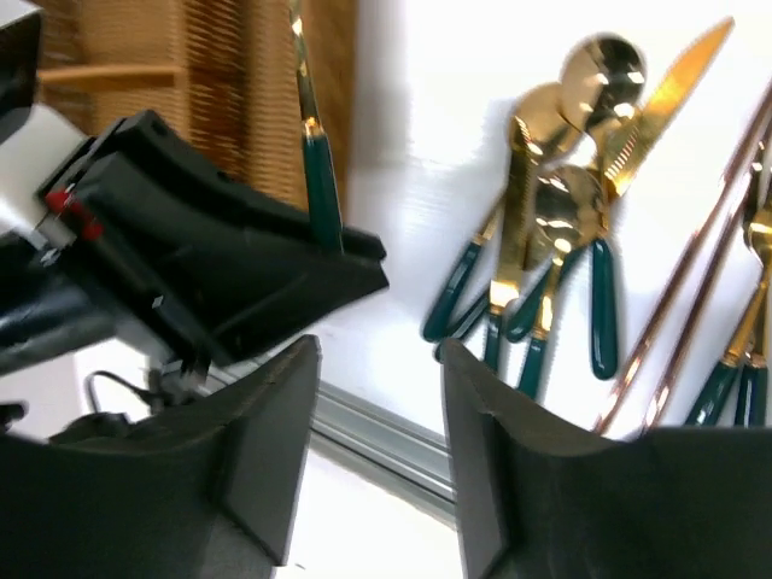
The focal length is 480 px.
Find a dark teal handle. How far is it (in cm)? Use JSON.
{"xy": [604, 334], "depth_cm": 26.5}
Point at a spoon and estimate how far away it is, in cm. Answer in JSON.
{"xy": [567, 208], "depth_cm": 24.4}
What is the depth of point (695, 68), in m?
0.23
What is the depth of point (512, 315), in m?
0.30
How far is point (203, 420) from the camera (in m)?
0.08
